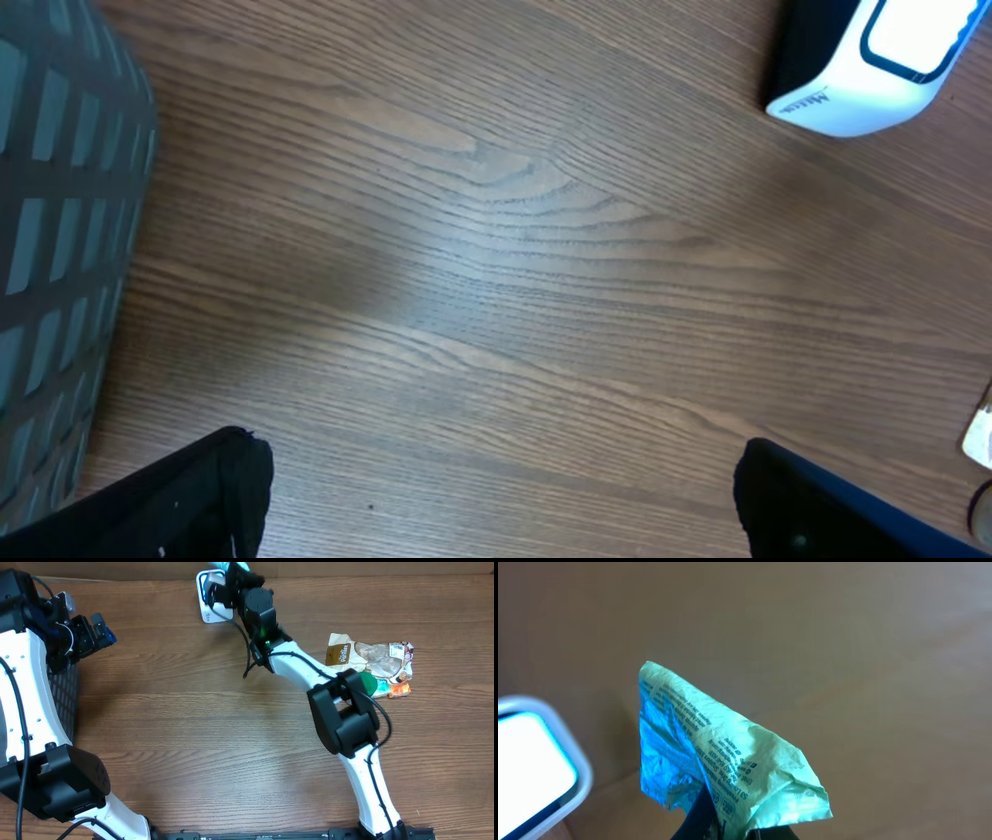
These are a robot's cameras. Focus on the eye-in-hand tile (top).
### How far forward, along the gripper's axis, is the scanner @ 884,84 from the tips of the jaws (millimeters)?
About 262 mm, forward only.

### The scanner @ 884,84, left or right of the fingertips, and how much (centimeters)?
About 24.0 cm to the right, I think.

